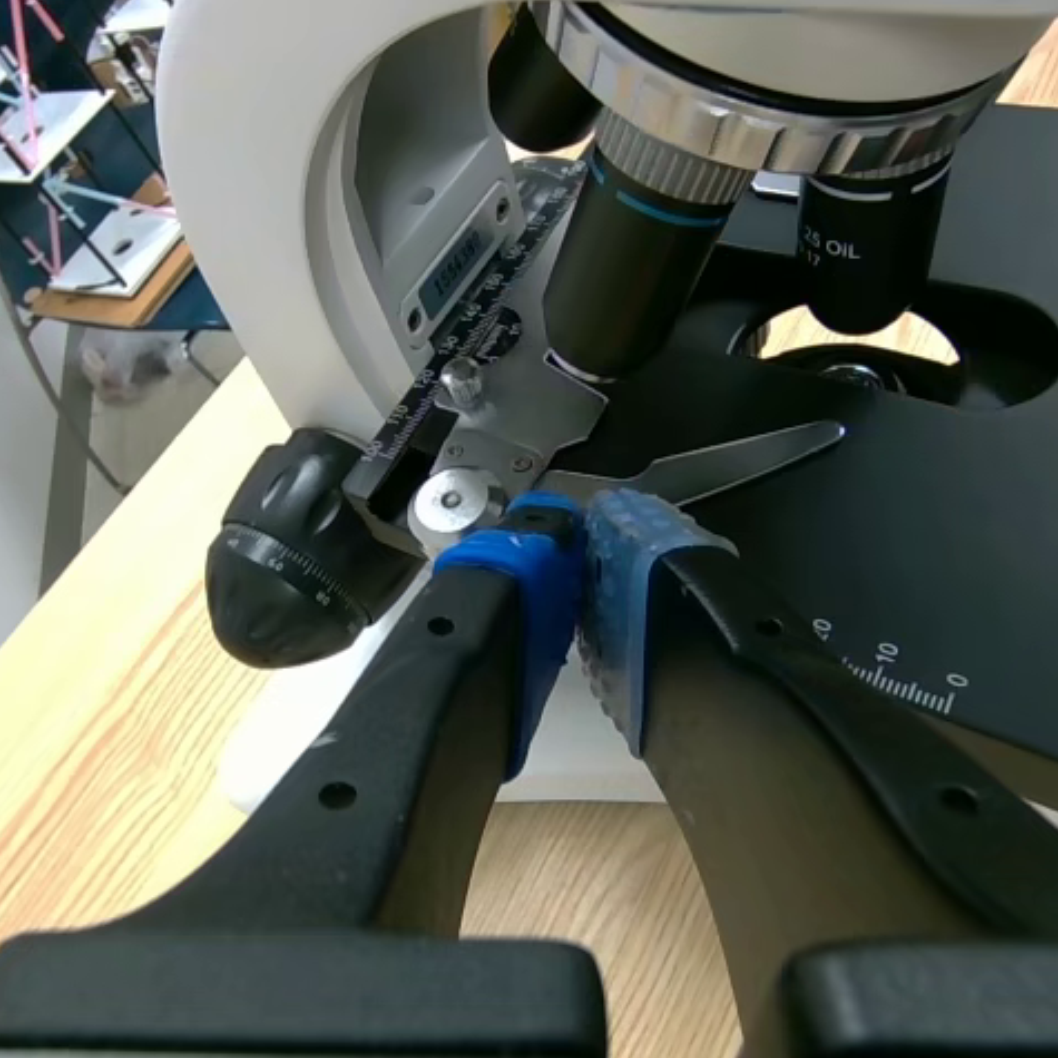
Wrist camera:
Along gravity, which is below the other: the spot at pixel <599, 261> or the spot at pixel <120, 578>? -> It's the spot at pixel <120, 578>.
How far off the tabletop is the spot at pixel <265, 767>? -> It's 49 millimeters up.
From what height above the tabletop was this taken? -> It's 312 millimeters up.
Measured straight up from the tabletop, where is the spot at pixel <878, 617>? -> Its height is 186 millimeters.
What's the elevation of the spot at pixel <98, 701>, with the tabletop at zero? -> It's 0 millimeters up.
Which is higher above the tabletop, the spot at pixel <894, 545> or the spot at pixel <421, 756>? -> It's the spot at pixel <421, 756>.
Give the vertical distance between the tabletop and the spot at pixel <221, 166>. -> It's 229 millimeters up.
